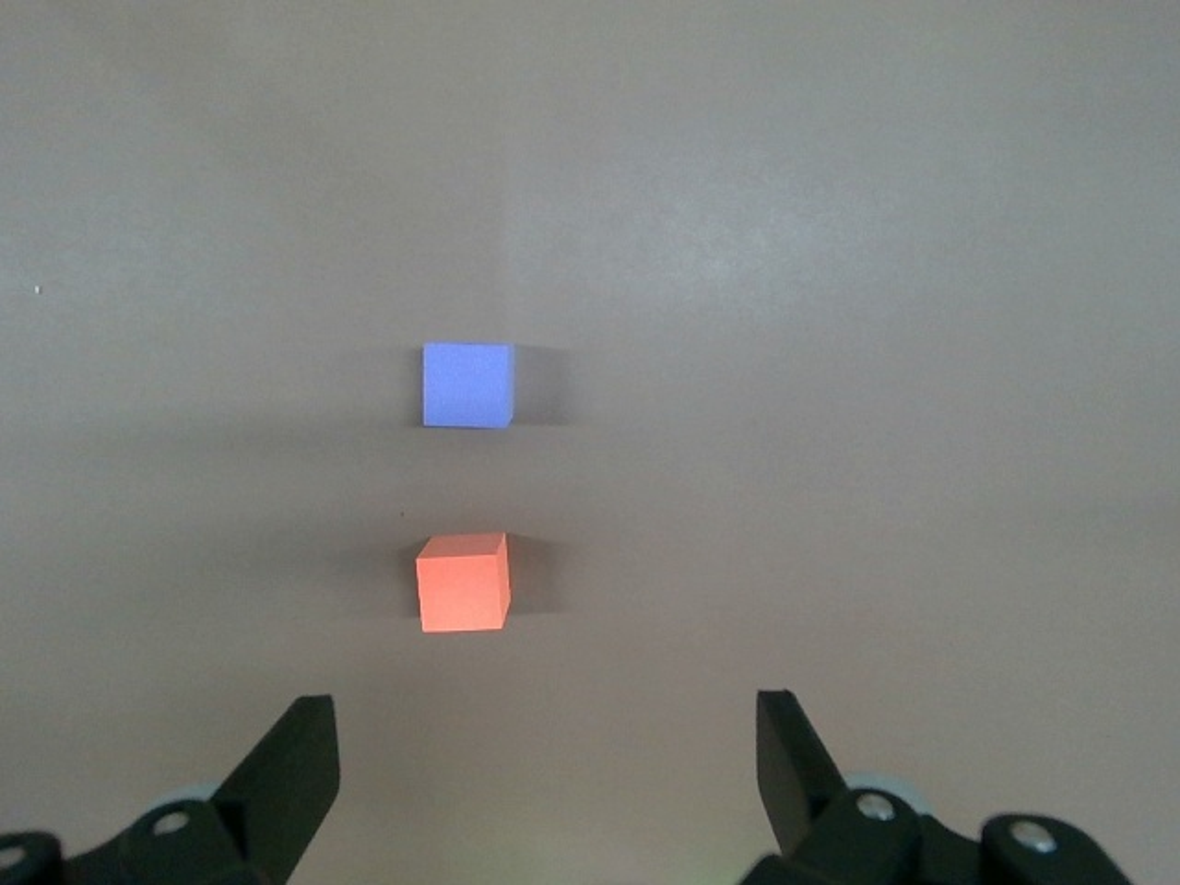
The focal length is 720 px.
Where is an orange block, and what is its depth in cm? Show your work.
Position in the image: (465, 594)
Edge pixels: (461, 534), (465, 628)
Apparent size = sqrt((465 - 461)^2 + (628 - 534)^2) = 94 px
Physical size: about 7.4 cm
Distance from the camera = focal length * physical size / apparent size = 720 * 7.4 / 94 = 56.7 cm
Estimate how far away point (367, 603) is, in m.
0.608
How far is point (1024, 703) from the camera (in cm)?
62.4
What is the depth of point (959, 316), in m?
0.563
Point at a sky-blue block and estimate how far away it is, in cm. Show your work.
Position in the image: (469, 382)
Edge pixels: (424, 385), (513, 385)
Apparent size = 513 - 424 = 89 px
Physical size: about 6.4 cm
Distance from the camera = focal length * physical size / apparent size = 720 * 6.4 / 89 = 51.8 cm
